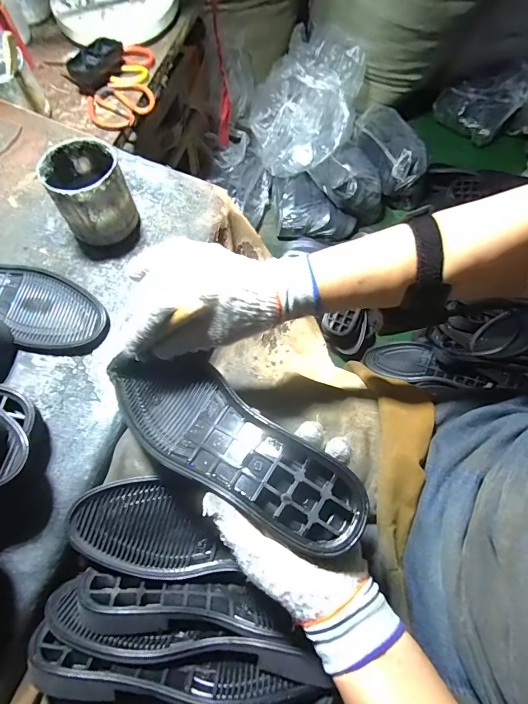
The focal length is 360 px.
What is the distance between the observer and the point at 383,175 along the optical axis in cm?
116.4

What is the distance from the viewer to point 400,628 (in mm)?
254

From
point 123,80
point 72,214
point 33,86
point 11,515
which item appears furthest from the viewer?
point 123,80

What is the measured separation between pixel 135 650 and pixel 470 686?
0.906 feet

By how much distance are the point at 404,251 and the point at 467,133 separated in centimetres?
137.3

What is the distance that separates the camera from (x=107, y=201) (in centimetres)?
42.8

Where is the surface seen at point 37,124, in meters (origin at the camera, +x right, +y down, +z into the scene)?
(-0.358, -0.353, 0.583)

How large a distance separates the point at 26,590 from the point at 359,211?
1.144 m

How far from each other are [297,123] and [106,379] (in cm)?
106.7

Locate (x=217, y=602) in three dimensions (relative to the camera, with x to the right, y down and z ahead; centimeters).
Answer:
(-4.7, 24.7, 32.9)

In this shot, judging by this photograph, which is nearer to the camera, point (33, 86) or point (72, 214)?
point (72, 214)

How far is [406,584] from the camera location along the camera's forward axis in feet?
1.112

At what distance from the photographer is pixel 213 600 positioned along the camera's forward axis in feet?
1.083

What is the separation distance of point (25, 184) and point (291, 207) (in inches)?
29.43

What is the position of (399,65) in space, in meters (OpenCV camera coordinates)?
(0.408, -0.860, 1.191)

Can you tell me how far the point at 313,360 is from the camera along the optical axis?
583mm

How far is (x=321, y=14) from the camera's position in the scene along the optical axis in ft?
4.048

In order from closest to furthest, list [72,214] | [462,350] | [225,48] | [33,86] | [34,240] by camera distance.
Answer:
1. [72,214]
2. [34,240]
3. [33,86]
4. [462,350]
5. [225,48]

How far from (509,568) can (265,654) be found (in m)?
0.213

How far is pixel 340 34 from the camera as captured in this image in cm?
112.5

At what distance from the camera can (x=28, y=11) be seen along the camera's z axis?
76.0 cm

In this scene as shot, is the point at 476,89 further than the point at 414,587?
Yes

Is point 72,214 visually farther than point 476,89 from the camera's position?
No
